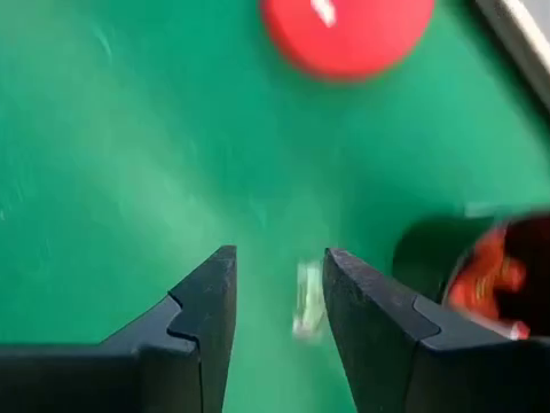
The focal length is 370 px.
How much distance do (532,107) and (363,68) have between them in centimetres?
17.3

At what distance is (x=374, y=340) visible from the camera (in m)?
0.074

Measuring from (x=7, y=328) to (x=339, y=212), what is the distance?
32.7 cm

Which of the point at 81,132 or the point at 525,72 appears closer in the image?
the point at 81,132

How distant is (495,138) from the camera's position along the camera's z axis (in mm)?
358

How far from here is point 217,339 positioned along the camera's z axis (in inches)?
2.93

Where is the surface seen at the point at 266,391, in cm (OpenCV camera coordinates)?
(-0.9, 18.0, 36.1)

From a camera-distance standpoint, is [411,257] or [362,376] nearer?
[362,376]

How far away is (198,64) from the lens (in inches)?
12.79

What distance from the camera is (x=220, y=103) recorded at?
0.330 meters

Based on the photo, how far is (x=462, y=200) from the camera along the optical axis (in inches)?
14.23

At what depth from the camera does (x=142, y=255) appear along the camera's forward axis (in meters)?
0.336

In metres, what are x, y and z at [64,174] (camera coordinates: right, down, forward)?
(-0.188, -0.028, 0.322)

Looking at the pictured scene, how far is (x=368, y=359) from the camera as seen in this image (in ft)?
0.252

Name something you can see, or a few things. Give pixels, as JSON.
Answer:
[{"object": "clear-wrapped candy", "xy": [309, 301]}]

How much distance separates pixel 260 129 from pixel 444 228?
178mm

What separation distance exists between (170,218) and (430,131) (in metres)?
0.252

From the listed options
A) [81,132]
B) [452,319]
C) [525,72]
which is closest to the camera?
[452,319]
